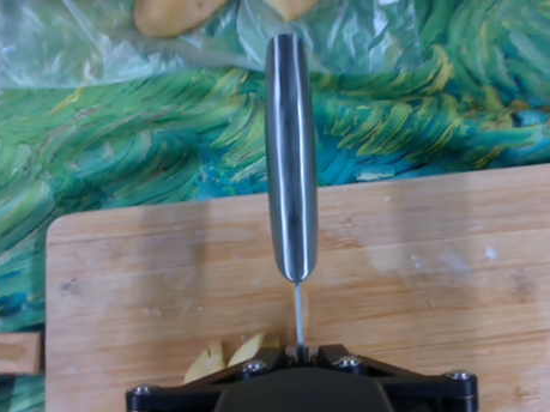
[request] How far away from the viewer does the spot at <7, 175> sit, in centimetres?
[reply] I'd estimate 35.9 centimetres.
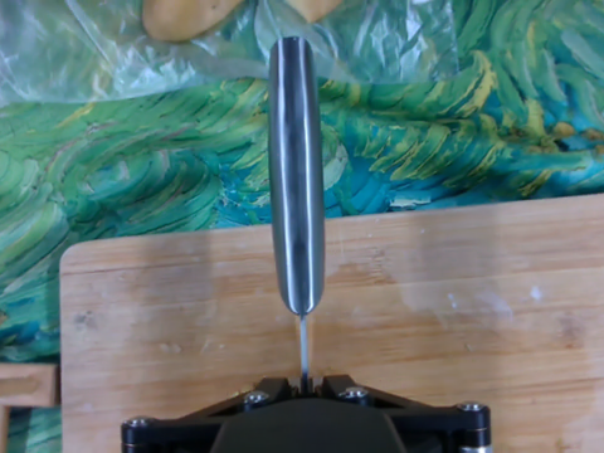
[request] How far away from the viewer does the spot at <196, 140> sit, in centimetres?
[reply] I'd estimate 34.2 centimetres.
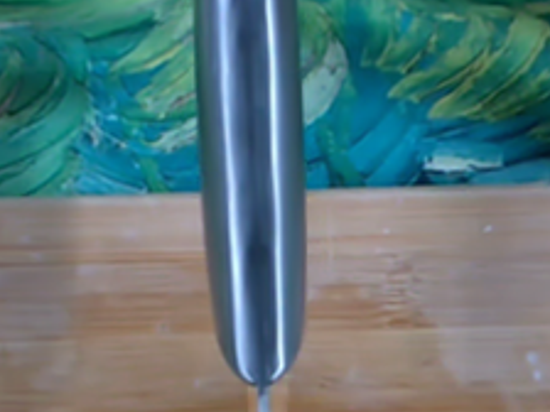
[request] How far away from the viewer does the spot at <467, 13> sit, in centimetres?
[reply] I'd estimate 24.9 centimetres.
